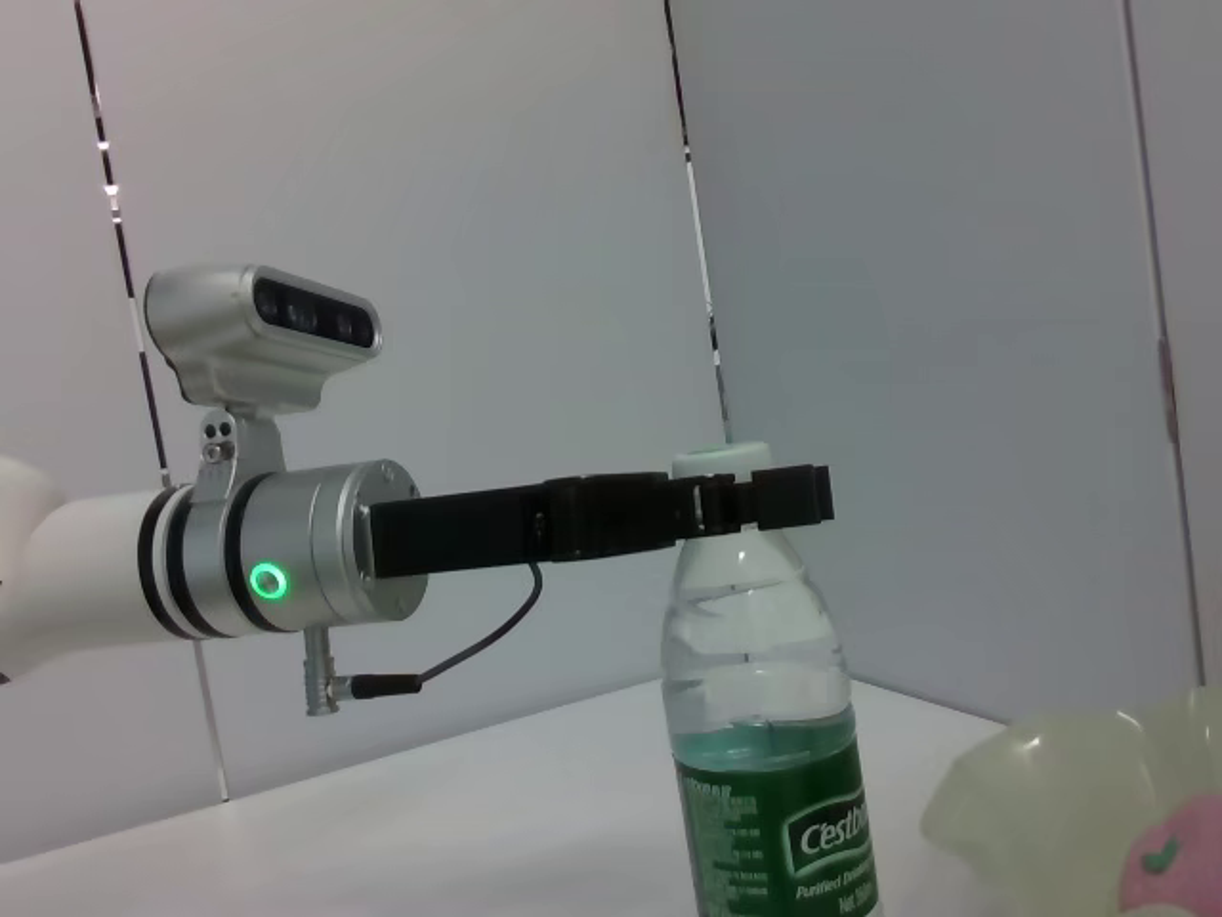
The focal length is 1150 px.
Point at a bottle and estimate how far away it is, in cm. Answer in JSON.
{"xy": [760, 725], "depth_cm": 34.9}
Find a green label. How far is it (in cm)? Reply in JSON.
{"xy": [778, 839], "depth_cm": 34.8}
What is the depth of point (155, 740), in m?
0.75
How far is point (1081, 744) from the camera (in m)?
0.51
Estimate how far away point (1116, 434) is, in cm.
56.6
